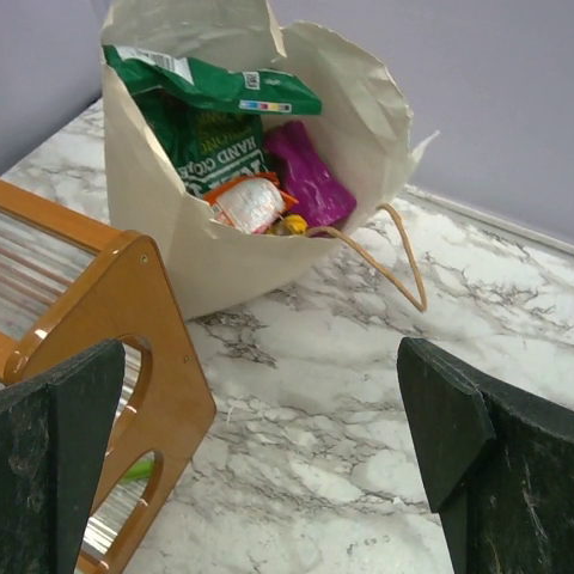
Q: Which lateral direction should the end effector move to get clear of the bag near <223, 41>?
A: right
Q: To be placed on the packet near <220, 140>, does the bag near <223, 41> have to go down or up in the frame?
A: down
Q: Which horizontal side of the packet near <220, 140> does the robot's hand occupy in the photo?
A: right
